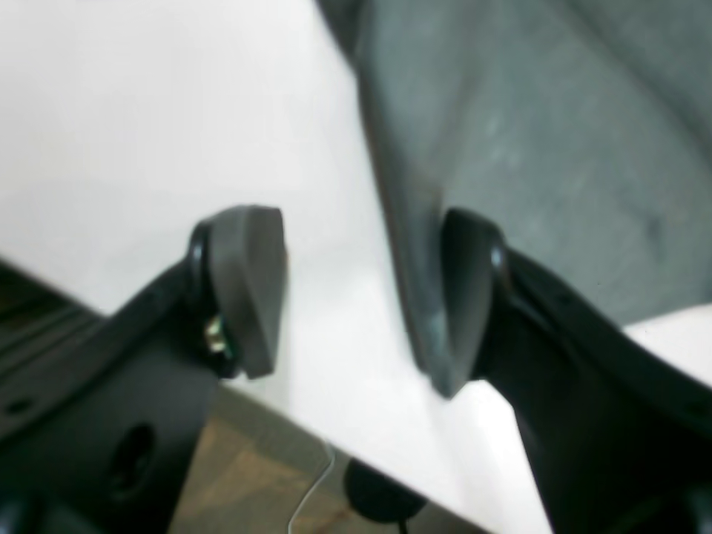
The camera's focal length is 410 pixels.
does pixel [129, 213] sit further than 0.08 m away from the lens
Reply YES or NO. YES.
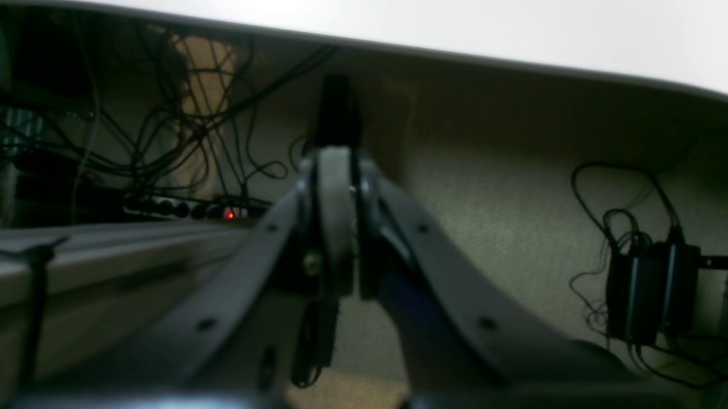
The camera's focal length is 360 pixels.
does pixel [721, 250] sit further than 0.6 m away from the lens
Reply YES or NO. YES.
